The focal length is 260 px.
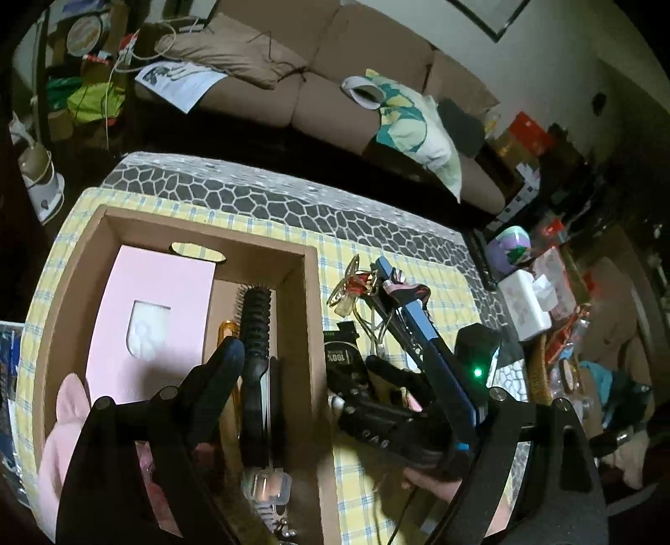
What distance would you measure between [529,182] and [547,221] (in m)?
1.285

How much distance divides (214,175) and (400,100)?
34.99 inches

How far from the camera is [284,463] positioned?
187mm

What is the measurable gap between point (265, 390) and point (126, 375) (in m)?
0.131

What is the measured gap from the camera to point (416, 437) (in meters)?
0.136

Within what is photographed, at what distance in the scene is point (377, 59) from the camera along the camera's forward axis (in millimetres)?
1010

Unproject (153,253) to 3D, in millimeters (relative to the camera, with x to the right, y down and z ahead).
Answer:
(-184, -17, 218)

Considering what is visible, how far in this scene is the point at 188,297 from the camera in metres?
0.217

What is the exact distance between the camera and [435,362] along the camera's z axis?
92 millimetres

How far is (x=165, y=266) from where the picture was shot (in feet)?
0.718

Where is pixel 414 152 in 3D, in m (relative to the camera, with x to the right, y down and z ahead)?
(0.292, -0.420, 0.826)

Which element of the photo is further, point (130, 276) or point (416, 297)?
point (416, 297)

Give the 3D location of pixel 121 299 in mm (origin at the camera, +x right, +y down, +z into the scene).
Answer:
(-198, 28, 181)

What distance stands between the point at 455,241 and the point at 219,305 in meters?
0.570

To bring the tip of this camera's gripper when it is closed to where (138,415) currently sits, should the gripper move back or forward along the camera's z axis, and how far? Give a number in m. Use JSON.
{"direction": "back", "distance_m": 0.073}

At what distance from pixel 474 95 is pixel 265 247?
1.644 meters

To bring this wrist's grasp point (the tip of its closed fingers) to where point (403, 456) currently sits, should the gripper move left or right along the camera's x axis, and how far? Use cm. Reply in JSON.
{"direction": "right", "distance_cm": 4.6}

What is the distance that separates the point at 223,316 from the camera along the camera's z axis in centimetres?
26.0

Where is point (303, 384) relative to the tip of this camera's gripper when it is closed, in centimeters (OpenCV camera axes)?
(-2.4, 5.7, 6.2)

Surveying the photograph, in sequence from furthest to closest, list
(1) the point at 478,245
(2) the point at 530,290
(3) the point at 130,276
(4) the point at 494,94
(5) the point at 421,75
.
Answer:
1. (4) the point at 494,94
2. (5) the point at 421,75
3. (1) the point at 478,245
4. (2) the point at 530,290
5. (3) the point at 130,276

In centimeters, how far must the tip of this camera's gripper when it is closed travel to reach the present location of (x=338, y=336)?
16.2

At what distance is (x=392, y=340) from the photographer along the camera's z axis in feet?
1.150

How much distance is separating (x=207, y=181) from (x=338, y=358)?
32.7 cm

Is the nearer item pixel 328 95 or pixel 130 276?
pixel 130 276

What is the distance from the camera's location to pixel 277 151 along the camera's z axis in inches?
33.23

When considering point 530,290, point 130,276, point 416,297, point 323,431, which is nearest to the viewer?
point 323,431

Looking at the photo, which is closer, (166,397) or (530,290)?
(166,397)
